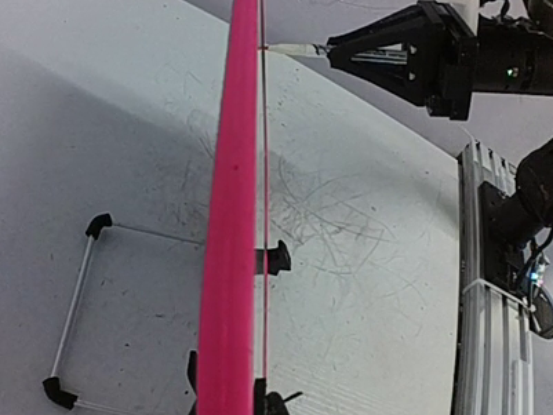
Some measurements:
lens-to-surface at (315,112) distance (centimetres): 61.9
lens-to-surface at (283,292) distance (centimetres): 41.0
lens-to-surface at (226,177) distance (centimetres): 6.7
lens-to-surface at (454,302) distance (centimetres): 49.8
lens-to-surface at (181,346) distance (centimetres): 33.7
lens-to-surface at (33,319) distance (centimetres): 29.6
